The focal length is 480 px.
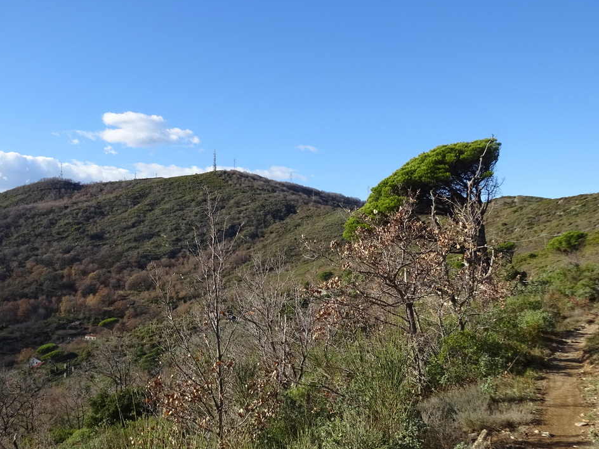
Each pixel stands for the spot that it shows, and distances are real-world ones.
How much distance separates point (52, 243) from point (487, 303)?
5156 centimetres

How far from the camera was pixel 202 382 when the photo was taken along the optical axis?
5.11 meters

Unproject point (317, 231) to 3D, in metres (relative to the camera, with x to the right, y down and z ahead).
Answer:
(1.59, 0.76, 45.65)

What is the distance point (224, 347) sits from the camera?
223 inches

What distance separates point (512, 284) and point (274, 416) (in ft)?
26.3

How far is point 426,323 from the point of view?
8729 millimetres

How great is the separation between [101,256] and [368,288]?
1787 inches

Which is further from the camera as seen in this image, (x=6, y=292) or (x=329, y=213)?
(x=329, y=213)

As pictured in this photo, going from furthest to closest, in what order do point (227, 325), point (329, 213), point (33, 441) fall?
point (329, 213) → point (33, 441) → point (227, 325)

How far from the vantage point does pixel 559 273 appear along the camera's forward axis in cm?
1612

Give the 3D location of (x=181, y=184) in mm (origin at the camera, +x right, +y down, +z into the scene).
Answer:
(-16632, -5482, 65569)

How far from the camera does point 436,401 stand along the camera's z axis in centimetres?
606

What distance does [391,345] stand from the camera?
17.9 ft

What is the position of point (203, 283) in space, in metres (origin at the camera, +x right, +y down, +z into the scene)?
(-1.09, 0.67, 5.24)

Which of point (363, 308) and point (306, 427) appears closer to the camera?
point (306, 427)

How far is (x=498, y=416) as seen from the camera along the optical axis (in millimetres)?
5532

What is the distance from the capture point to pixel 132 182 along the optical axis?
71.0 meters

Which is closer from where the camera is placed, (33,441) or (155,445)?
(155,445)

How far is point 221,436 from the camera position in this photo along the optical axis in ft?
13.7

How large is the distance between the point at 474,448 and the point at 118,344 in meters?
21.9

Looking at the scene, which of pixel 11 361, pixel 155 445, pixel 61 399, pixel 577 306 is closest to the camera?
pixel 155 445

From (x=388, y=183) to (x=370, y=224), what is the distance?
30.7 feet

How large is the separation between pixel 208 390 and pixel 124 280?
135ft
